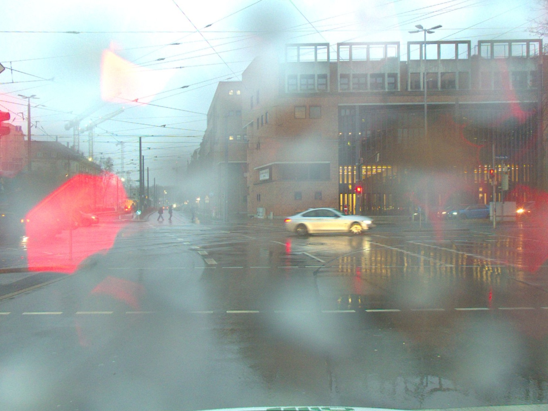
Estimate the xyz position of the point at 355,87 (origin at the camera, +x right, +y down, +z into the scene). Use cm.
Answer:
(976, -1355, 6640)

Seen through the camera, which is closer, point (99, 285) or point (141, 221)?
point (99, 285)

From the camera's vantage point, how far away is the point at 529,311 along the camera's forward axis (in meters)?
8.02

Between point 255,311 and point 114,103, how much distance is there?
561 cm

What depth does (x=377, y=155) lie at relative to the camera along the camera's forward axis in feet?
171

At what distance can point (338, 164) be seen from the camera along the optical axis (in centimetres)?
6648

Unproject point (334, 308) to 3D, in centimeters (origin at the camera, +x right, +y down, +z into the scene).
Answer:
(88, 143, 804)

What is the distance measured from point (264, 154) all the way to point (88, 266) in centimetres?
5953

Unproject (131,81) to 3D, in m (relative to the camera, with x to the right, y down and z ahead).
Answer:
(-2.86, -2.37, 11.11)

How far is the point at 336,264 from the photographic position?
2783 cm

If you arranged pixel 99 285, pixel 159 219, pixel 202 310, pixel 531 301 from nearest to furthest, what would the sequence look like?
pixel 202 310 → pixel 531 301 → pixel 99 285 → pixel 159 219

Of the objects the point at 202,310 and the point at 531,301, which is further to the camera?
the point at 531,301

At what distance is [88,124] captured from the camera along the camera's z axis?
1099 cm

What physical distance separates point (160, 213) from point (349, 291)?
191 feet

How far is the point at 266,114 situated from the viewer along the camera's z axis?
71454mm

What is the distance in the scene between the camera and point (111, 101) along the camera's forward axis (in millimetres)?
11229

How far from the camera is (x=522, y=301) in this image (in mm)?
8981

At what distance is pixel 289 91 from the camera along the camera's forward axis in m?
66.8

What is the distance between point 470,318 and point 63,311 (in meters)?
5.72

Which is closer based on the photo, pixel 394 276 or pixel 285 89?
pixel 394 276

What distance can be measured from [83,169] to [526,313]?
8298 millimetres

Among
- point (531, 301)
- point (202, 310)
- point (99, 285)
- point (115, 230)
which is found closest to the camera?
point (202, 310)

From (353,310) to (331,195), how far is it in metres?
58.7
